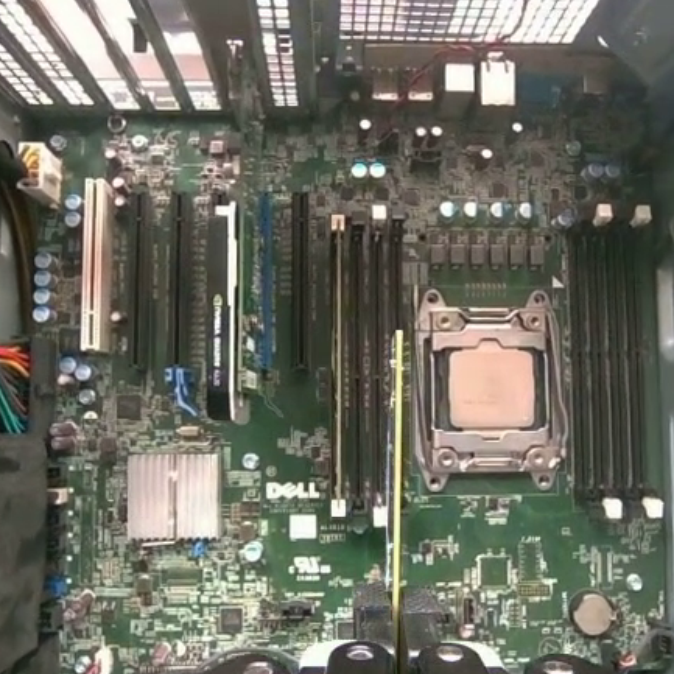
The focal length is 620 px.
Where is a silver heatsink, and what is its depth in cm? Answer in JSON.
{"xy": [175, 487], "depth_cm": 30.0}
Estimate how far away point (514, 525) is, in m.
0.314
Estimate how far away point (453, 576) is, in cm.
31.1
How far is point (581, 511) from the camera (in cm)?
31.6
